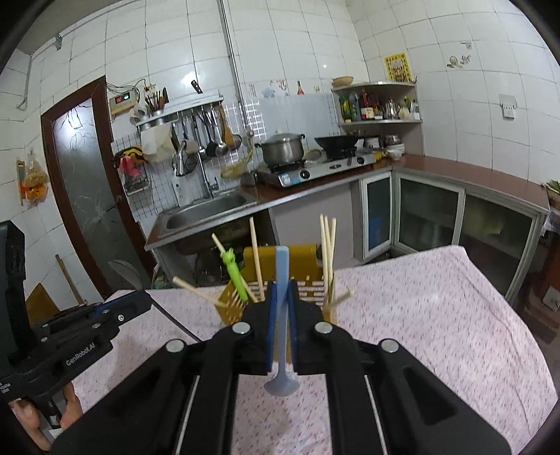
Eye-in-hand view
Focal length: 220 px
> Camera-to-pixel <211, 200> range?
1276 millimetres.
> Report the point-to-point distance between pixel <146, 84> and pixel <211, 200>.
969 millimetres.
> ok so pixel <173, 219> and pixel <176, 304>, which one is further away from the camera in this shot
Pixel <173, 219>.
